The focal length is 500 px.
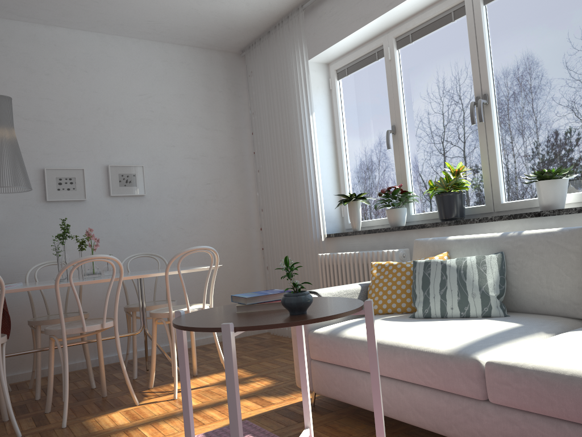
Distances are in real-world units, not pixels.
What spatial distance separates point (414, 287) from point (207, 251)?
136 cm

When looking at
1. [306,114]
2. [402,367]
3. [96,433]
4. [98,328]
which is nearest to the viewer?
[402,367]

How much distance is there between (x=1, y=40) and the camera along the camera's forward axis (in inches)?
160

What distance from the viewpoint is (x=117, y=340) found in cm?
304

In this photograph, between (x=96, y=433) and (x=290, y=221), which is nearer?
(x=96, y=433)

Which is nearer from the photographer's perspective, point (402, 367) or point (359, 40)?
point (402, 367)

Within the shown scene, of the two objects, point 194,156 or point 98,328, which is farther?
point 194,156

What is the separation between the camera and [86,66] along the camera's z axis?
441cm

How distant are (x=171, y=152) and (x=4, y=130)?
180 cm

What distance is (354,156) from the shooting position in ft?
14.2

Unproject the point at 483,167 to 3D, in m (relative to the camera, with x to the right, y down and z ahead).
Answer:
(1.23, -0.38, 3.22)

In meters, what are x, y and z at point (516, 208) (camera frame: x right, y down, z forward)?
(1.37, -0.11, 3.05)

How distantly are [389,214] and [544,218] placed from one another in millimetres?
1170

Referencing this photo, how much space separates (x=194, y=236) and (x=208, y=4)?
2.06 meters

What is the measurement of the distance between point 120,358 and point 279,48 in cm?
299

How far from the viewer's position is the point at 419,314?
7.94ft

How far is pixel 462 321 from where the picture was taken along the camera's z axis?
226 centimetres

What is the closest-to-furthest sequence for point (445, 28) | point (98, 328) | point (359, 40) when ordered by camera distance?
1. point (98, 328)
2. point (445, 28)
3. point (359, 40)

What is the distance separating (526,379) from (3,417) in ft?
9.31

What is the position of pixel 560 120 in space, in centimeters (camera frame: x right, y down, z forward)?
(152, -60, 284)

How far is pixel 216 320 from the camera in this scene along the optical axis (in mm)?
1504

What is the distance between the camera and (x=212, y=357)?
4212 millimetres

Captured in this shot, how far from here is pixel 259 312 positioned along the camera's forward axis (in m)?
1.61
